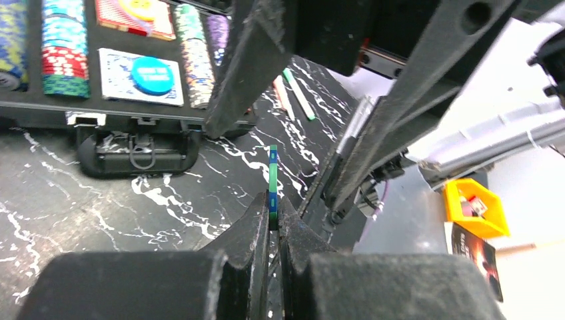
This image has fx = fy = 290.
Does the blue round chip measure less than 110 mm from side to side? Answer yes or no. -> yes
Along the viewing direction, how far away is the card deck (millimetres)? -> 336
please estimate depth for the blue round chip
In millimetres, please. -> 338
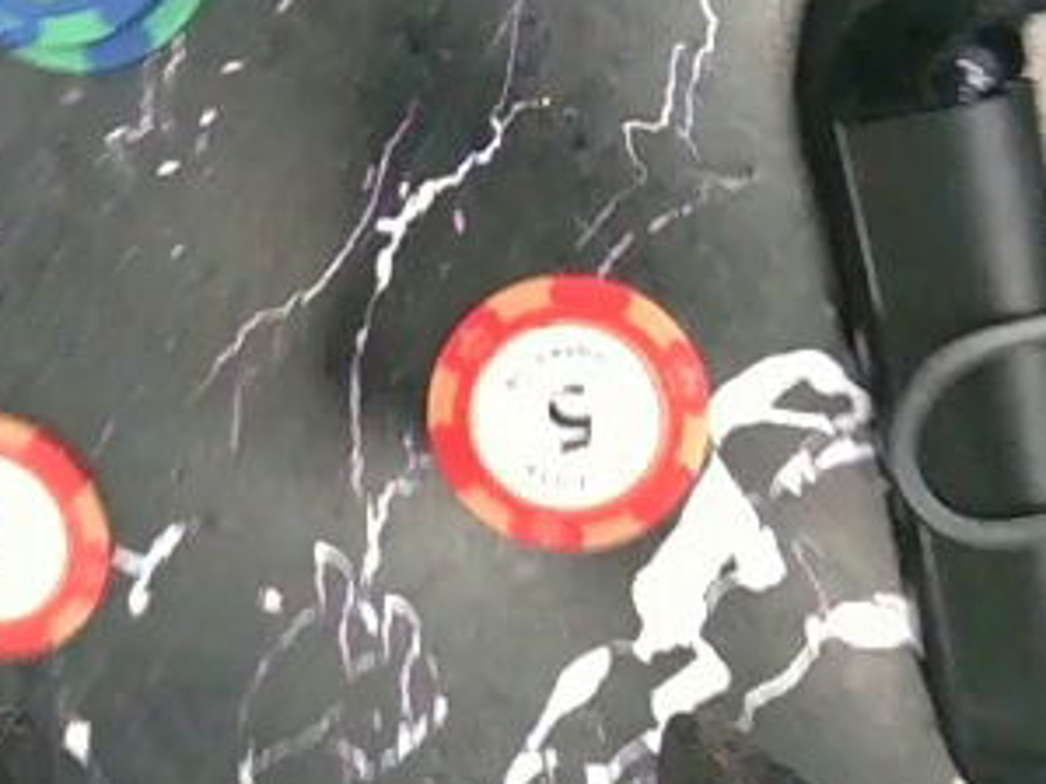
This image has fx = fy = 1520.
Does the red chips measure less than 20 mm from side to side? Answer yes or no. -> no
Along the viewing direction, how far away is the red chips (millimetres)? -> 214
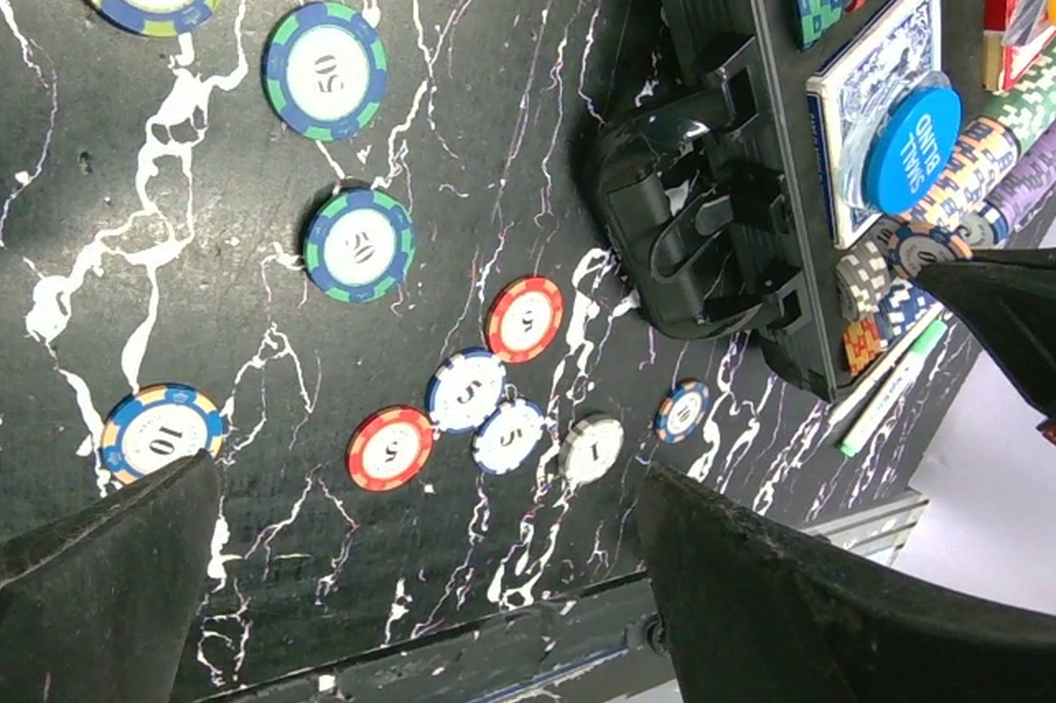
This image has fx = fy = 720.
Does the red chip measure less than 18 mm from side to side? Answer yes or no. -> no
Along the viewing direction, how far away is the case handle (millimetres)? -> 295
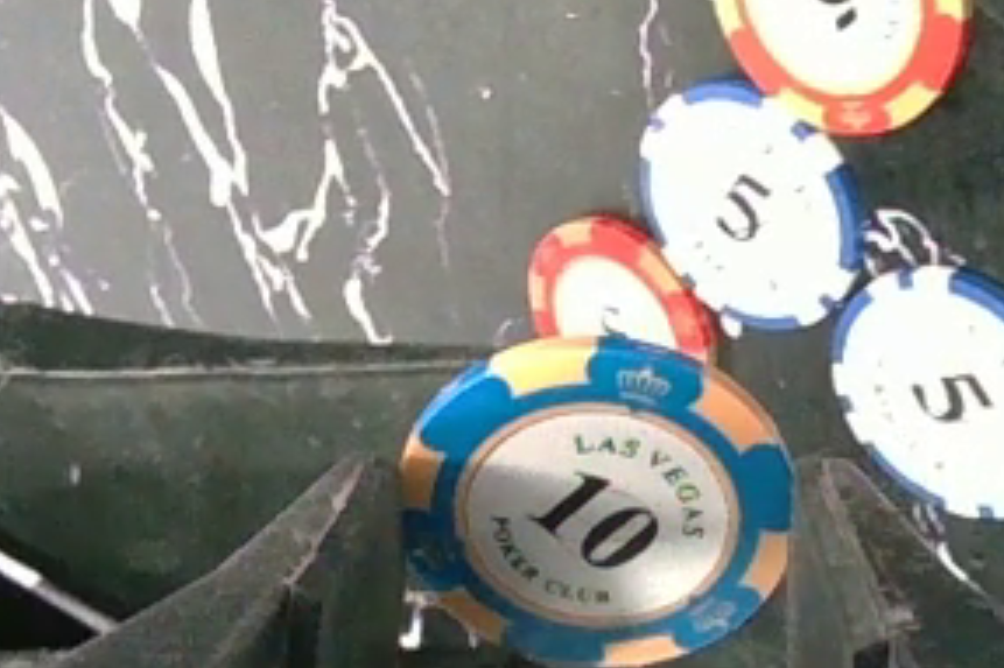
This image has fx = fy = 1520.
Does the loose chips measure less than 20 mm from side to side? Answer yes or no. -> no
Along the viewing direction, how far away is the loose chips (millimetres)? -> 228
